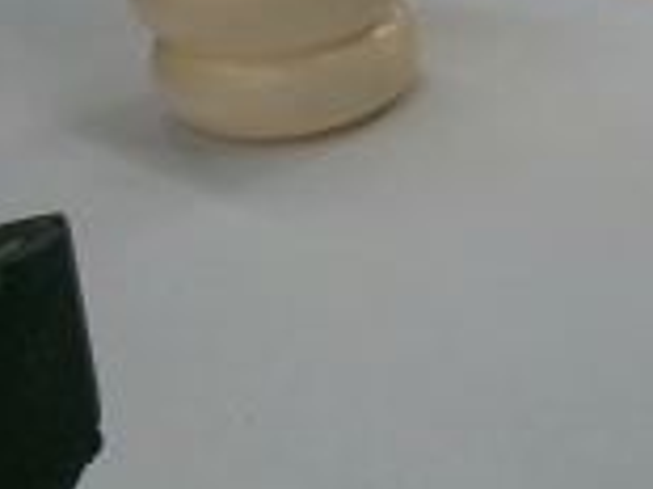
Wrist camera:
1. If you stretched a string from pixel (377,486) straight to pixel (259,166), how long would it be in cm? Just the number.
15.8
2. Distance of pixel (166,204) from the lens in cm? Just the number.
31.4
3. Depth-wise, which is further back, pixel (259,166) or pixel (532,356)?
pixel (259,166)
